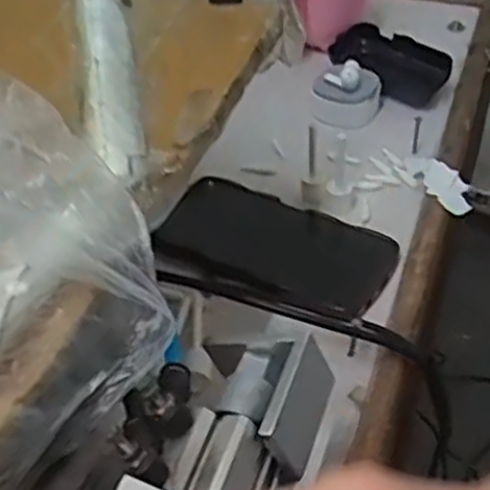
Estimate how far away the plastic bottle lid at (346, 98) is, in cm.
62.6
